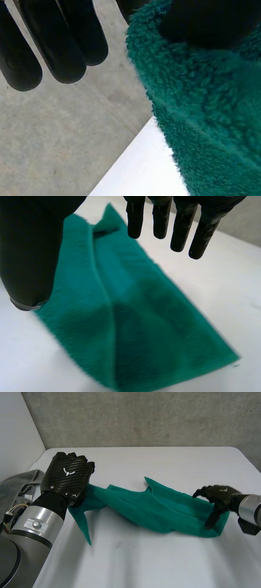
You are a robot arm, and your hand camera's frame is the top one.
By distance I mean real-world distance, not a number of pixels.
Quick check: how far is pixel [57, 87] from pixel [99, 75]? Tell me briefly. Approximately 10.9 centimeters.
Distance to pixel [57, 87] exceeds distance to pixel [172, 174] by how much? Tell me briefly. Roughly 20.7 centimeters farther from the camera.
Looking at this photo, is pixel [0, 171] farther from the camera than pixel [130, 123]? (Y/N) N
Estimate the distance from the camera to pixel [99, 75]. Tell me briefly. I'd estimate 76.2 centimeters.
Pixel [96, 72] — depth? Tell me briefly. Roughly 75.9 centimeters.
